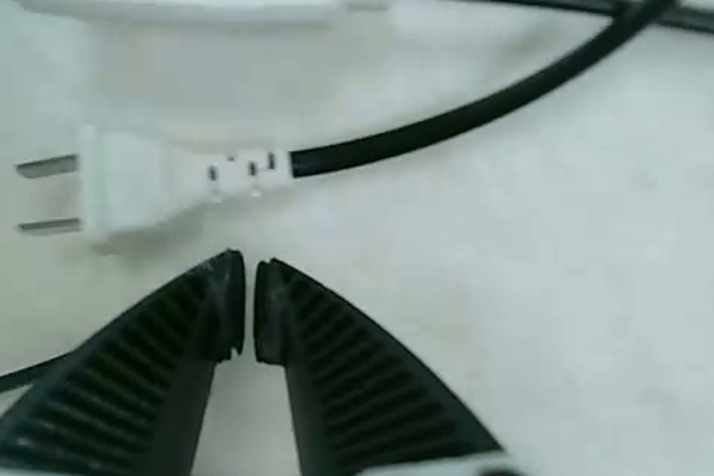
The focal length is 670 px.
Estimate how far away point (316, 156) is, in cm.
12.5
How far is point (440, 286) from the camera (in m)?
0.128
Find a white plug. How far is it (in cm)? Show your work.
Position in the image: (141, 181)
Opposite edges: (147, 230), (159, 139)
Apparent size = sqrt((159 - 147)^2 + (230 - 139)^2) = 92 px
Actual size ≈ 1.8 cm
Depth = focal length * actual size / apparent size = 670 * 1.8 / 92 = 13.1 cm
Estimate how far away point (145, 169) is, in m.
0.135
